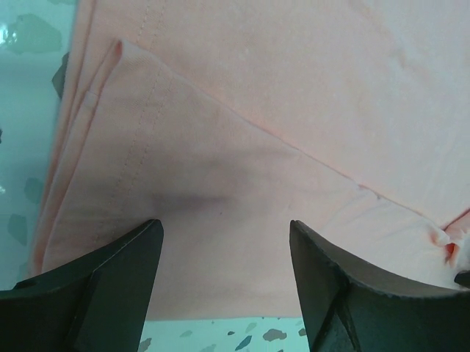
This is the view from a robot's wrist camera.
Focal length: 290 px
distance left right from fingers to the pink cloth at [214, 141]?
Answer:
Left by 0.5 cm
How far does the pink cloth at [214, 141] lie from the point of view of this shot?
Answer:
15.3 cm
